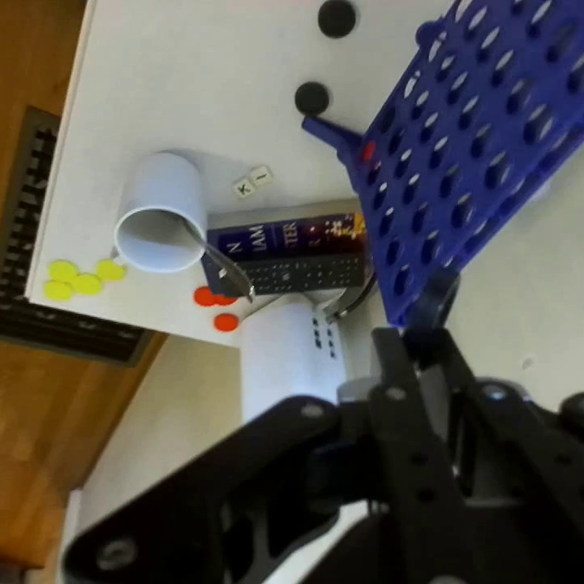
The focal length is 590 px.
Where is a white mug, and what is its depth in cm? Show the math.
Location: (161, 199)
Edge pixels: (153, 272), (172, 154)
Size in the image = √((172 - 153)² + (272 - 154)²) = 120 px
Physical size ≈ 11.3 cm
Distance from the camera = focal length · physical size / size in the image = 590 · 11.3 / 120 = 55.6 cm
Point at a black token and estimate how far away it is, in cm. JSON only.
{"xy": [334, 31], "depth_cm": 50.8}
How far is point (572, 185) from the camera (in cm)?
51.0
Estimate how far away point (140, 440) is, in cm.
176.9
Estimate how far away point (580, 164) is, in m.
0.51
